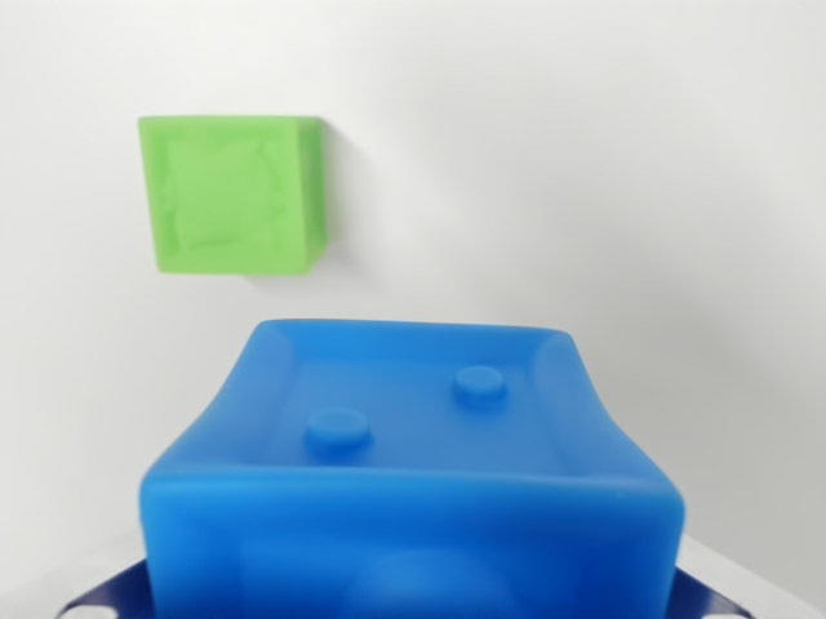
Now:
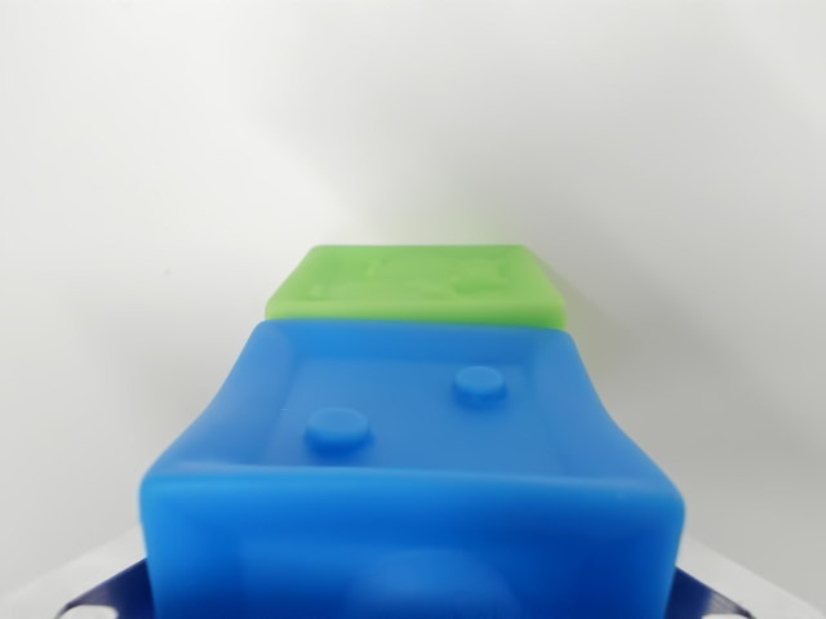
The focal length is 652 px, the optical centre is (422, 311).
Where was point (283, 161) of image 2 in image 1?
[170, 63]
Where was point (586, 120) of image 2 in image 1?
[347, 38]
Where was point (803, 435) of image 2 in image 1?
[500, 239]
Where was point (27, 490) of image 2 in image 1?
[21, 278]
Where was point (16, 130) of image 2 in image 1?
[14, 46]
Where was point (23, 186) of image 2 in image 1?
[19, 79]
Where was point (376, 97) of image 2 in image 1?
[223, 24]
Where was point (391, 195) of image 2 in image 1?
[236, 84]
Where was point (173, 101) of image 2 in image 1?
[105, 27]
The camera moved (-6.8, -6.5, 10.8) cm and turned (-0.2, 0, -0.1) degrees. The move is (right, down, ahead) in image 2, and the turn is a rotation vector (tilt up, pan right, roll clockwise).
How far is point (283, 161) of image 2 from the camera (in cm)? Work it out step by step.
Match in image 1: (170, 63)
Lens distortion: small
With the camera's turn undone = (170, 63) rotated by (0.2, 0, 0.1) degrees = (170, 60)
Disparity in x = 170 - 283 = -113 px
Pixels from centre = 170 - 422 = -252 px
Depth = (focal length * move right - pixels from centre * move ahead) / disparity = (652 * (-6.8) - (-252) * 10.8) / (-113) = (-4433.6 - (-2721.6)) / (-113) = -1712 / (-113) = 15.2 cm
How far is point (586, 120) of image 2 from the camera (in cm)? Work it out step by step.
Match in image 1: (347, 38)
Lens distortion: small
With the camera's turn undone = (347, 38) rotated by (0.2, 0, 0.1) degrees = (347, 35)
Disparity in x = 347 - 586 = -239 px
Pixels from centre = 347 - 422 = -75 px
Depth = (focal length * move right - pixels from centre * move ahead) / disparity = (652 * (-6.8) - (-75) * 10.8) / (-239) = (-4433.6 - (-810)) / (-239) = -3623.6 / (-239) = 15.2 cm
